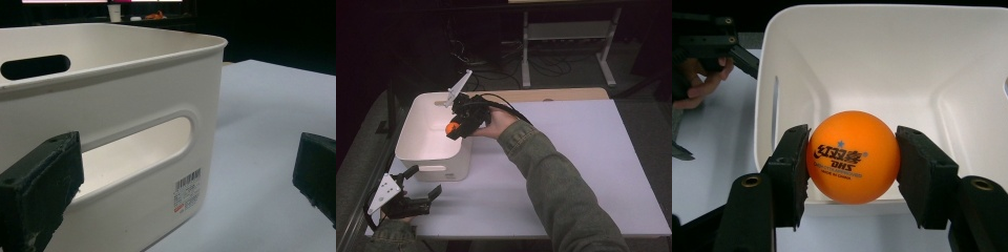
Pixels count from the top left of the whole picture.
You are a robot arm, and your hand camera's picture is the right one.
The depth at the white plastic bin at (922, 52) is 283 mm.
The distance between the lens and the spot at pixel (904, 211) is 271 mm.
The range from the camera to the spot at pixel (898, 61) is 293 mm.
Going straight from the white plastic bin at (922, 52) to the spot at pixel (847, 10) covers 113 mm.
From the camera's viewpoint, the farther of the spot at pixel (920, 79) and the spot at pixel (760, 72) is the spot at pixel (920, 79).
The spot at pixel (847, 10) sits 222 mm from the camera.
From the lens, the spot at pixel (778, 105) is about 232 mm away.
